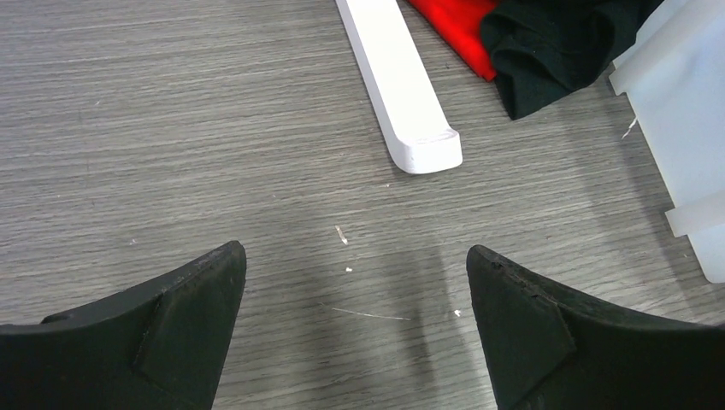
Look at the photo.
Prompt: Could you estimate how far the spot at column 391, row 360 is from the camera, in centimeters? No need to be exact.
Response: Somewhere near 17 centimeters.

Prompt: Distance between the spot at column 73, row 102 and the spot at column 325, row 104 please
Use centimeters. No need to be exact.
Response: 14 centimeters

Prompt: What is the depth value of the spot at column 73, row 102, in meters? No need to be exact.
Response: About 0.20 meters.

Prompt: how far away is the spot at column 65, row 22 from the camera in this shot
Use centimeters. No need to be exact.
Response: Its depth is about 22 centimeters.

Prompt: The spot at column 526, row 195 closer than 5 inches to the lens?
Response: No

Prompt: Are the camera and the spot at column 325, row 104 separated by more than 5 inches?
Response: Yes

